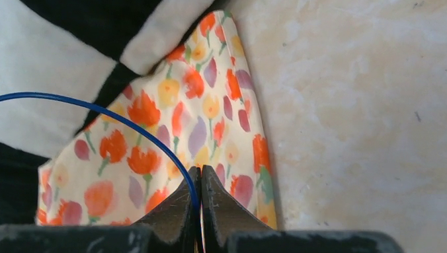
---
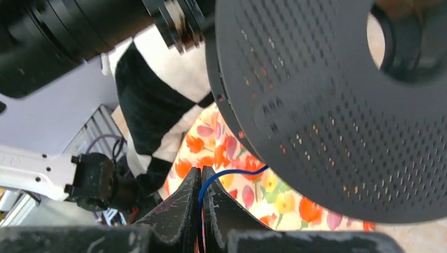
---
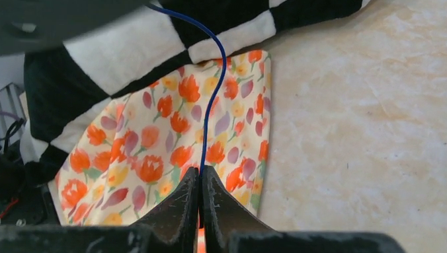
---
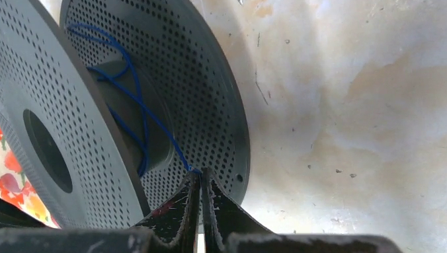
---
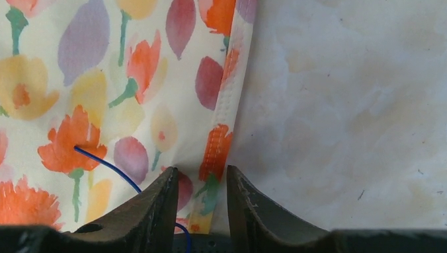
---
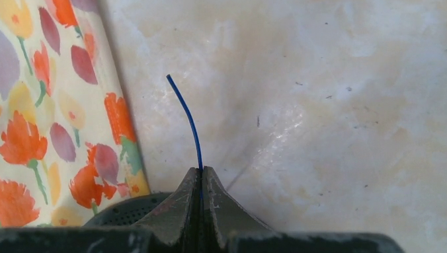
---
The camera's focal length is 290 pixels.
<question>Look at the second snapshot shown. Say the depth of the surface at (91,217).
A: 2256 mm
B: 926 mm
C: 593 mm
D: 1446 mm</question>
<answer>C</answer>
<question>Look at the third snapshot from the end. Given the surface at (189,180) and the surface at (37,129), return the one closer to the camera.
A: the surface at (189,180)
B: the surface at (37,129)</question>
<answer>A</answer>
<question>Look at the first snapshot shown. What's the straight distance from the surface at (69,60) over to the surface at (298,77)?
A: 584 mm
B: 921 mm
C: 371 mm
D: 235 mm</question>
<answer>D</answer>
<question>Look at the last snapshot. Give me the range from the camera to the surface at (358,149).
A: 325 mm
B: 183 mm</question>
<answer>B</answer>
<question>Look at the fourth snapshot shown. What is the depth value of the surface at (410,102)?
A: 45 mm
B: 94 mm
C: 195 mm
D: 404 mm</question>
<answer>B</answer>
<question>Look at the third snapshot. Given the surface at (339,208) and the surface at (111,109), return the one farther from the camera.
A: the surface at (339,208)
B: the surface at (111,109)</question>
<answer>B</answer>
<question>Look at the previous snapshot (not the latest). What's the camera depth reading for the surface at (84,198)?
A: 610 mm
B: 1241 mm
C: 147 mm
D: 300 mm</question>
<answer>C</answer>
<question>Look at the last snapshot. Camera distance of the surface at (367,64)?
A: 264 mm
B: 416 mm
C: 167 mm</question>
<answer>C</answer>
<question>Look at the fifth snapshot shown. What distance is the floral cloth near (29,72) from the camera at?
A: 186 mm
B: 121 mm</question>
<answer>B</answer>
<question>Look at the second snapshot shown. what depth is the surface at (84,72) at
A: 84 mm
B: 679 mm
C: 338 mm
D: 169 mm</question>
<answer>B</answer>
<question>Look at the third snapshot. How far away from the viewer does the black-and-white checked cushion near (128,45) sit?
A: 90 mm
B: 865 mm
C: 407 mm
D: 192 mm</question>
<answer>C</answer>
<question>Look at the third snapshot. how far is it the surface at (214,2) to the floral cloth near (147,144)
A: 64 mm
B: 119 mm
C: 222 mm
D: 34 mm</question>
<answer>C</answer>
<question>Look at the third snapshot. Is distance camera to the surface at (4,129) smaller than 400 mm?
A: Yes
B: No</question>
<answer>B</answer>
